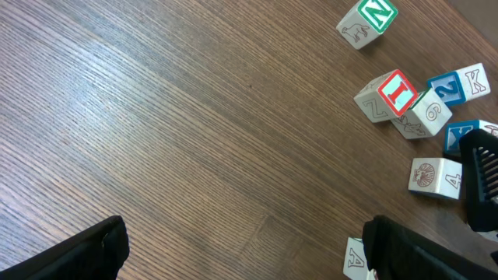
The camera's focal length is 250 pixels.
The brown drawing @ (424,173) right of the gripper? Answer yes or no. Yes
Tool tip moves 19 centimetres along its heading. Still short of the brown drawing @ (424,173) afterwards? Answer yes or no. No
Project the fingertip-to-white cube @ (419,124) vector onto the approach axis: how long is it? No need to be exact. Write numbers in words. Twelve centimetres
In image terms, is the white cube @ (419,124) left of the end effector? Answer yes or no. No
